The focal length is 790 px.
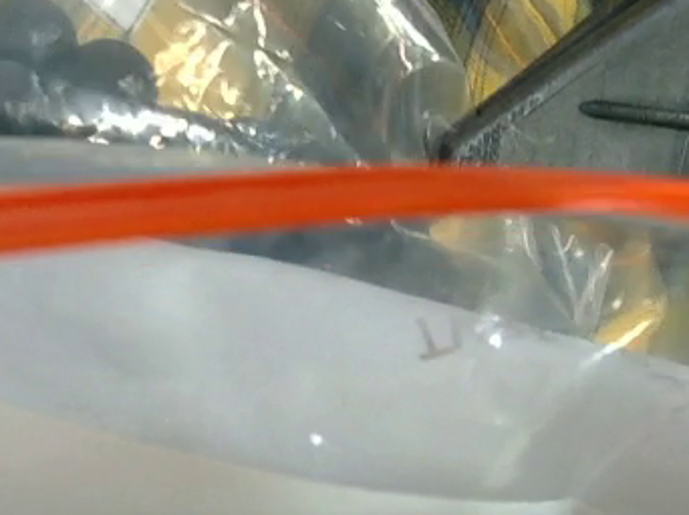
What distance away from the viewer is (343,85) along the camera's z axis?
26.1 centimetres

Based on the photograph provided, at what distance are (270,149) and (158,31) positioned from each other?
44 millimetres

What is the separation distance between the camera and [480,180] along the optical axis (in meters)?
0.18

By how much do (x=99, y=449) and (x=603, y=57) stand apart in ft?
0.44

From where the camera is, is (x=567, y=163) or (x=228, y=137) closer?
(x=567, y=163)

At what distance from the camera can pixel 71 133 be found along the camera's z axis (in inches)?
7.17

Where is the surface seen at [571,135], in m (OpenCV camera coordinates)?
(0.051, -0.027, 0.179)

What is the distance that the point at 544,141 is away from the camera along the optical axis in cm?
17.8

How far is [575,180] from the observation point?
180 mm

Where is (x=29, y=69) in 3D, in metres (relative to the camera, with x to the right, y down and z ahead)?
(-0.070, -0.042, 0.178)

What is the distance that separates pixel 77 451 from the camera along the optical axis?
93mm

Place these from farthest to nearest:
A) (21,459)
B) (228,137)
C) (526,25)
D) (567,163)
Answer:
(526,25) → (228,137) → (567,163) → (21,459)

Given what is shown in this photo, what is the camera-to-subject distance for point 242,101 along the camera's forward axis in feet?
0.74

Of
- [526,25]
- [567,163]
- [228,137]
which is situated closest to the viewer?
[567,163]

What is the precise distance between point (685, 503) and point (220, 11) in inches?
7.32

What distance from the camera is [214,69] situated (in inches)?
8.73

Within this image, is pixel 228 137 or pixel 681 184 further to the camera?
pixel 228 137

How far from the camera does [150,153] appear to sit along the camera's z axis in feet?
0.63

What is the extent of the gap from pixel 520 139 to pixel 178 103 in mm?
88

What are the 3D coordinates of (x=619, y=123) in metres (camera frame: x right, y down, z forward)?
(0.062, -0.030, 0.179)

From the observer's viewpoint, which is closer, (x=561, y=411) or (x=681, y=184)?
(x=561, y=411)

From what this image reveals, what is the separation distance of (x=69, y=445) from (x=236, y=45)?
0.16 m

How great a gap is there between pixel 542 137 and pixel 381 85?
0.11m
